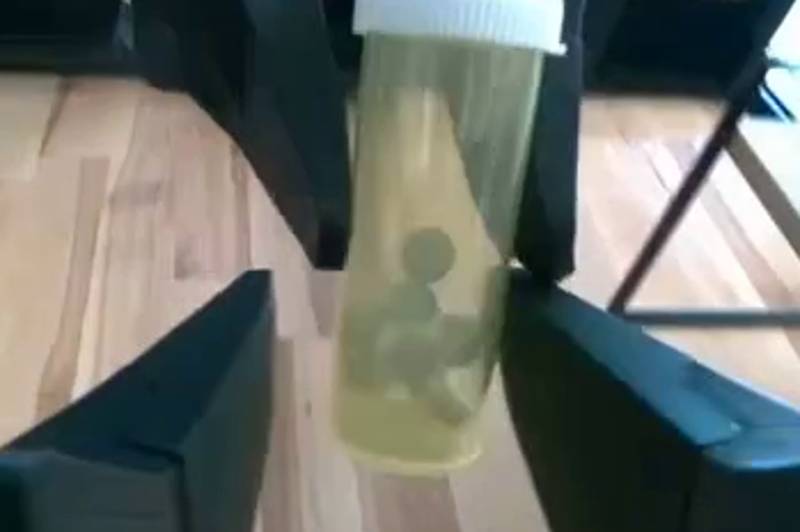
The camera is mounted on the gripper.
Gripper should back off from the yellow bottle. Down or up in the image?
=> down
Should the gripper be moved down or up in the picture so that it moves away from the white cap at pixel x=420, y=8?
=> down
